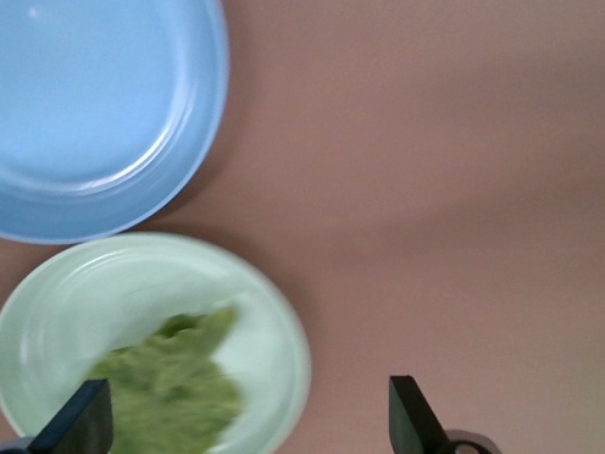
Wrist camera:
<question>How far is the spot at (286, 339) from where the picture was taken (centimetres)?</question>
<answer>30.4 cm.</answer>
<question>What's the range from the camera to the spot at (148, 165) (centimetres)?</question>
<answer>26.2 cm.</answer>
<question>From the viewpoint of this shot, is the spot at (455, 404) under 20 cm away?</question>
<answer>No.</answer>
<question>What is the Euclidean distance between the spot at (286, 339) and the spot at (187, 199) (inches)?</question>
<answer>4.3 in.</answer>
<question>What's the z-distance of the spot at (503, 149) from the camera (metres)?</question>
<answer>0.286 m.</answer>
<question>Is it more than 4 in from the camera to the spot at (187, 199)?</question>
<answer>Yes.</answer>
